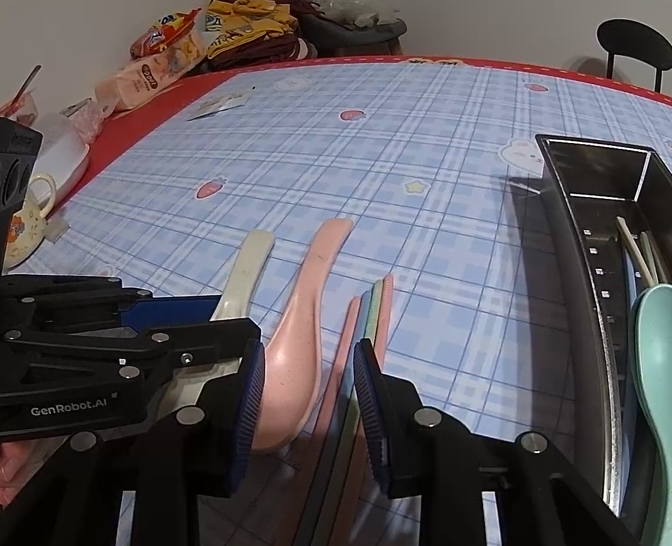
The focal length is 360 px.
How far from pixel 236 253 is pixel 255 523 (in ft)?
0.548

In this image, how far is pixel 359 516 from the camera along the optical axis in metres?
0.117

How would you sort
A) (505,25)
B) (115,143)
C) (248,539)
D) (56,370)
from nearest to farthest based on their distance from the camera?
(56,370), (248,539), (115,143), (505,25)

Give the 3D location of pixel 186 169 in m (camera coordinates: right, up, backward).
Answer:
(-0.154, 0.107, -0.341)

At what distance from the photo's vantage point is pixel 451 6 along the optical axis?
892mm

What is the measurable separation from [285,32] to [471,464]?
95.5 cm

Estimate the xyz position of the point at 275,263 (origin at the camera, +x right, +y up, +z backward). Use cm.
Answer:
(-3.7, 0.6, -22.0)

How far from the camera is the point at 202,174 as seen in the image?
1.064ft

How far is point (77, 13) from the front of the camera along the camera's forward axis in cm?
49.7

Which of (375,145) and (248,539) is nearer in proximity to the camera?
(248,539)

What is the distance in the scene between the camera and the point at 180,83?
656mm

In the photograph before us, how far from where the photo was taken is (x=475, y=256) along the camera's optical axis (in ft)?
0.637

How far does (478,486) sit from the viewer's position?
6.0 centimetres

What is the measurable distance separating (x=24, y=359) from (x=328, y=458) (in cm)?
12.2

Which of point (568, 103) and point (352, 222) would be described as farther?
point (568, 103)

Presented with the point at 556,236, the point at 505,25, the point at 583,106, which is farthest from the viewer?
the point at 505,25

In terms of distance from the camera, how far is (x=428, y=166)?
26.0 cm

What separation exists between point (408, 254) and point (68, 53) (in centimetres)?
84.9

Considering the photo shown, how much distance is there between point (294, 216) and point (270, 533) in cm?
19.6

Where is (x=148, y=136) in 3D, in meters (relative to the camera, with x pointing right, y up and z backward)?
(-0.275, 0.201, -0.457)

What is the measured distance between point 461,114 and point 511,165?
0.320 feet

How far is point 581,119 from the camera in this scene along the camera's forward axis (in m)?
0.277
